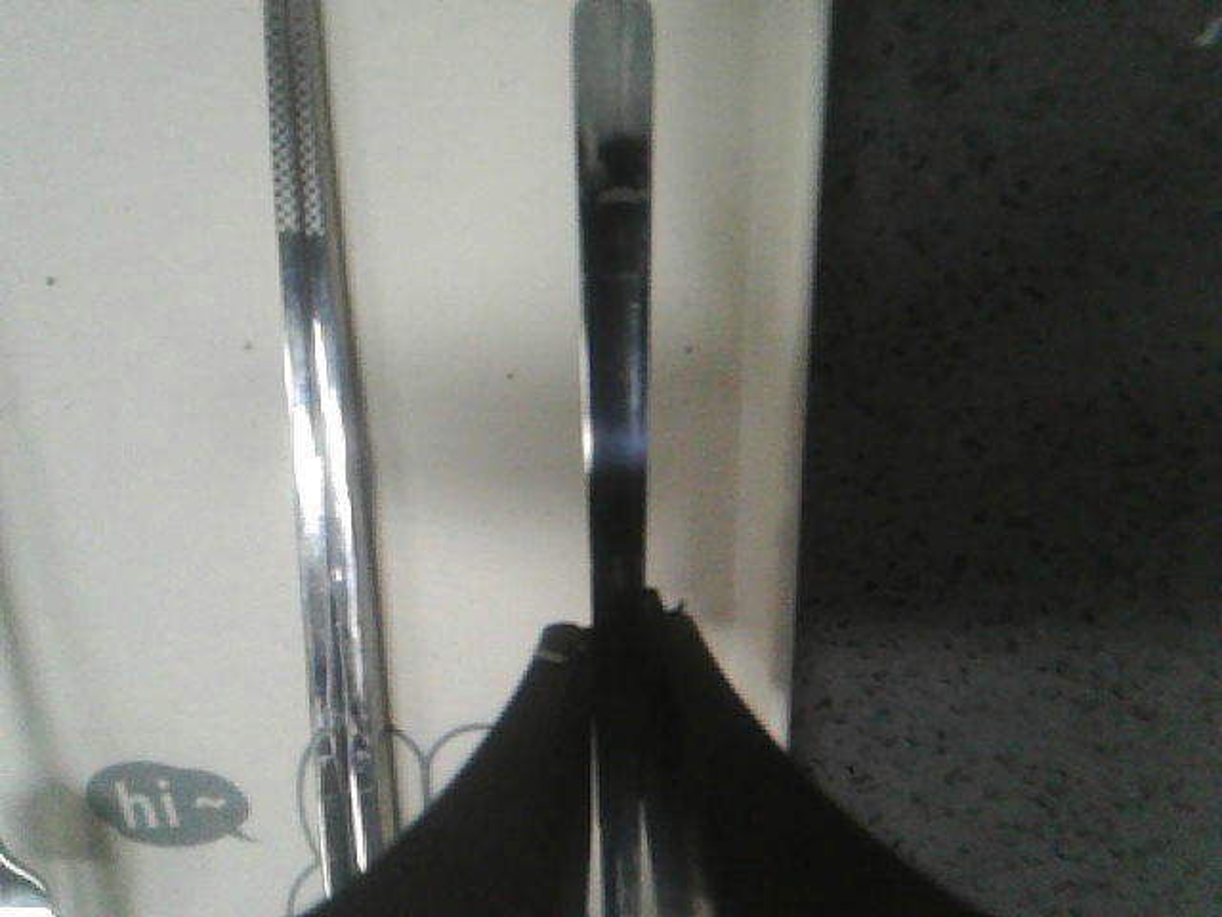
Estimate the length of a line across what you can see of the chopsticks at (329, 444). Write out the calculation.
True span ≈ 1.3 cm
Edges: (290, 448), (364, 442)
Span in pixels = sqrt((364 - 290)^2 + (448 - 442)^2) = 74 px
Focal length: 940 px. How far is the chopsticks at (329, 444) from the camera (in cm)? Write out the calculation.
Depth = focal length * true span / span in pixels = 940 * 1.3 / 74 = 16.5 cm
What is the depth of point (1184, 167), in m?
0.134
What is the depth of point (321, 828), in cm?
17.6
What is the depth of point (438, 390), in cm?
15.3
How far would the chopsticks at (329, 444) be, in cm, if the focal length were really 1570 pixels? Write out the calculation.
Depth = focal length * true span / span in pixels = 1570 * 1.3 / 74 = 27.6 cm
